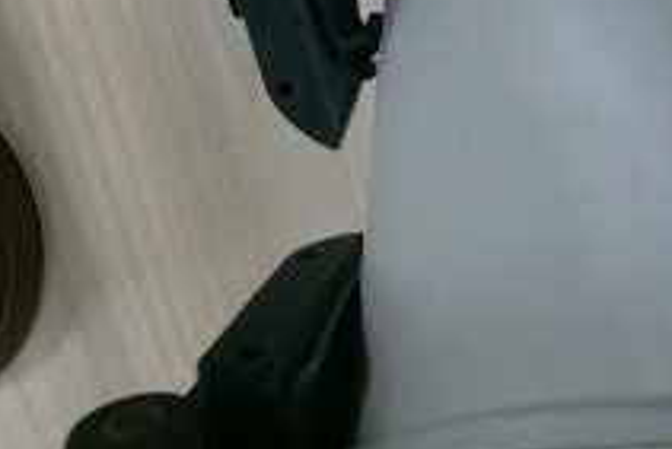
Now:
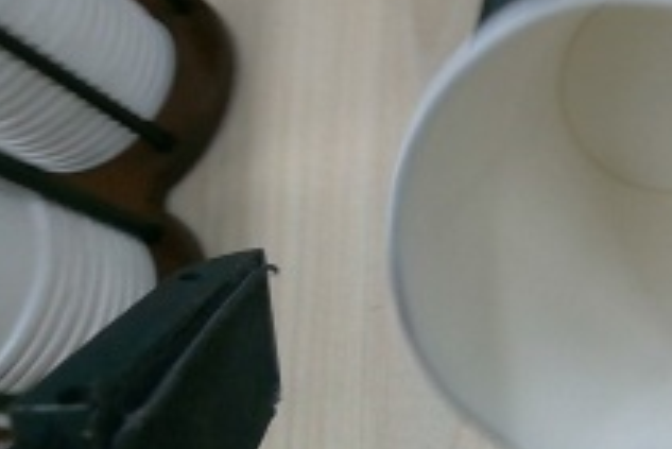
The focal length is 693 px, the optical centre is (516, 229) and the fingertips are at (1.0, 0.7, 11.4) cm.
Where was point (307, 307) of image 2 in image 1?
[139, 156]
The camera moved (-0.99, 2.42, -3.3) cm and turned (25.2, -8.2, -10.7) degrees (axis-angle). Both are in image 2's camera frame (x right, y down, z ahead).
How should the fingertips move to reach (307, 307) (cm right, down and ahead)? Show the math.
Same point in image 1: (139, 156)
Lens distortion: small
Without the rotation = (139, 156) rotated by (-25.2, 8.2, 10.7) degrees = (241, 404)
Parallax in y = 404 − 307 = 97 px
Pixels from centre = 404 − 229 = 175 px
Depth = (focal length × move down − pixels from centre × move ahead) / parallax = (693 × 2.42 − 175 × (-3.3)) / 97 = (1677.06 − (-577.5)) / 97 = 2254.56 / 97 = 23.2 cm
Right of the camera = (x − centre x) × depth / focal length = (307 − 516) × 23.2 / 693 = -7.0 cm
Down from the camera = (y − centre y) × depth / focal length = (307 − 229) × 23.2 / 693 = 2.6 cm
Offset = (right, down, depth) − fingertips = (-7.0, 2.6, 23.2) − (1.0, 0.7, 11.4) = (-8.0, 1.9, 11.8) cm
Between the fingers? no
